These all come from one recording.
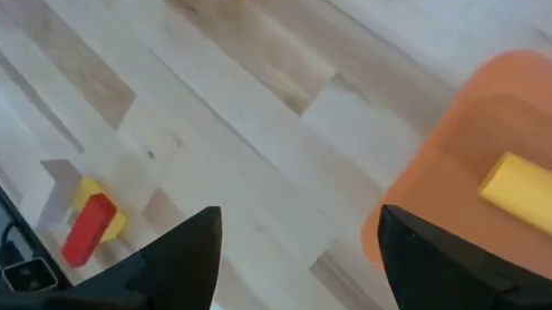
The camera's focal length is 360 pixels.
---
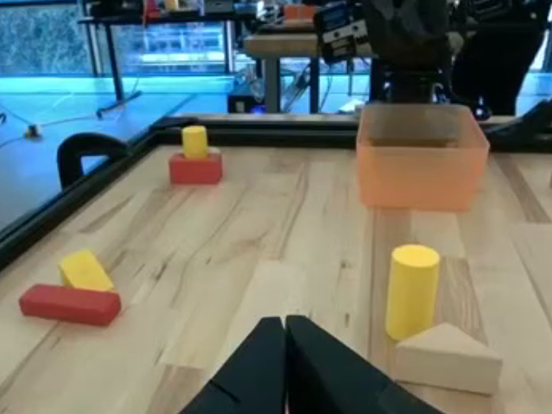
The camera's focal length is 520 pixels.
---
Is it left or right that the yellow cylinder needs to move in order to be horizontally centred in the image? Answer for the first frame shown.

left

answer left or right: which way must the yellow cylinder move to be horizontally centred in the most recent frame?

left

